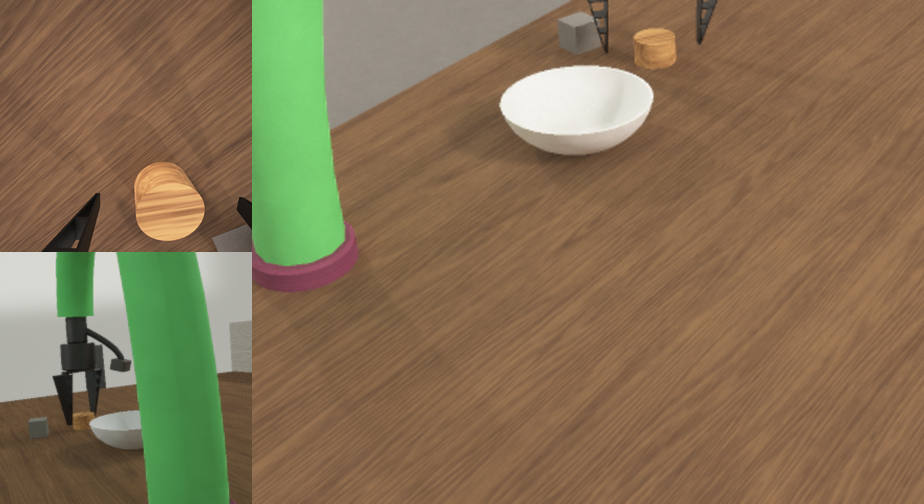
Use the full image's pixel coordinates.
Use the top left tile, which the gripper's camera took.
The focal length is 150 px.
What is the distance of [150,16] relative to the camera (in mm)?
97

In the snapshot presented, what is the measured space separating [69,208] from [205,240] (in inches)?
5.11

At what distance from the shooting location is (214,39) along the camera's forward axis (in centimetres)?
9.9

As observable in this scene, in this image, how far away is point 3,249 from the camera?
14.4 centimetres

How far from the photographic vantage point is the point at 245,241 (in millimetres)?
123

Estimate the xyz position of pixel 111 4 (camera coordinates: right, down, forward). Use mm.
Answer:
(-8, -76, 96)

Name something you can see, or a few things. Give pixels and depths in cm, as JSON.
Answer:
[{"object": "cylinder", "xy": [167, 202], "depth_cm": 9.7}]

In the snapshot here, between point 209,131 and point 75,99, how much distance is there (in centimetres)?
10.3

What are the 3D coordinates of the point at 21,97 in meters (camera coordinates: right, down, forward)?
(-0.073, -0.020, 0.111)

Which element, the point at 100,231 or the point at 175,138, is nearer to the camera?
the point at 175,138

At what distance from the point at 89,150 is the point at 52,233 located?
0.288 feet

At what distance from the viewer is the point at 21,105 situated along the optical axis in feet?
0.37

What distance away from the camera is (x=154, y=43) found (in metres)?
0.10

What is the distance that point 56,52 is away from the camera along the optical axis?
0.10 m

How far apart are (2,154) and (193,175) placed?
0.15 metres

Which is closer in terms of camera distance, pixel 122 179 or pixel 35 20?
pixel 35 20

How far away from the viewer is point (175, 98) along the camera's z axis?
10.9 cm
